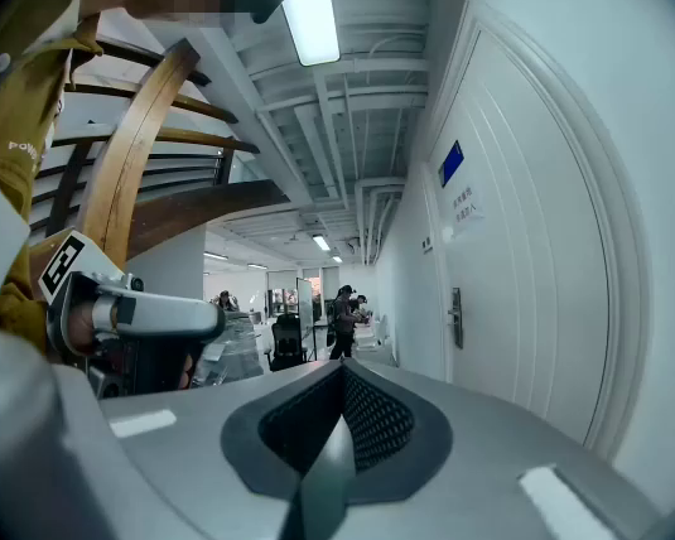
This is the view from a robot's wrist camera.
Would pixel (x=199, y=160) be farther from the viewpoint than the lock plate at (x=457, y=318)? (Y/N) Y
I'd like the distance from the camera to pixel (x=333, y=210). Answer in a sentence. The depth is 2.50 m.
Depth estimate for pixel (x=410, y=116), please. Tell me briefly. 1.25 m, roughly.
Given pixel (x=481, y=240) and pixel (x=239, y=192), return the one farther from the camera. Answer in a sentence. I think pixel (x=239, y=192).
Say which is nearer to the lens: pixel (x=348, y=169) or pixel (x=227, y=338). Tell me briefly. Pixel (x=227, y=338).
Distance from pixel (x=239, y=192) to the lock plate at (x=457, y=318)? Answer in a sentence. My estimate is 1.60 m.
